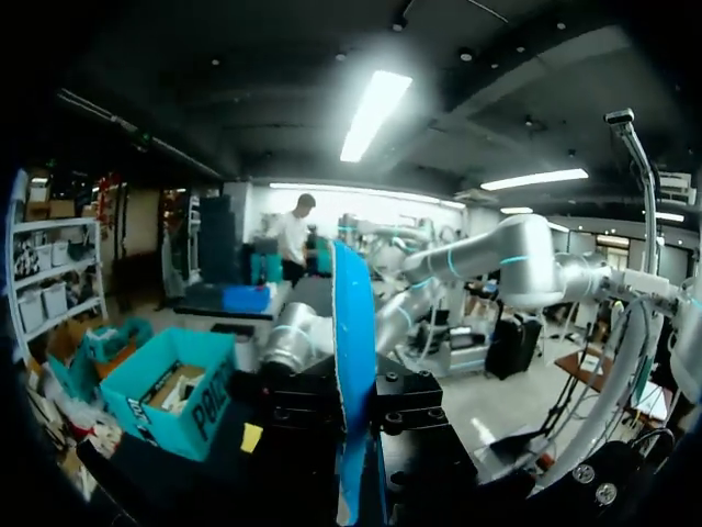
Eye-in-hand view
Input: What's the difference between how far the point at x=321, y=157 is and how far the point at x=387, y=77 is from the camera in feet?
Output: 10.3
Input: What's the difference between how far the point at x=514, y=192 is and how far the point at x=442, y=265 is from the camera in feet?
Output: 12.4
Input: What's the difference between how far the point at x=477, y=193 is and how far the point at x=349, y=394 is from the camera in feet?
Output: 14.4
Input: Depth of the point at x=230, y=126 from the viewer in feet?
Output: 9.5
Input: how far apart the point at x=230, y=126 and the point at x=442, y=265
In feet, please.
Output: 13.4
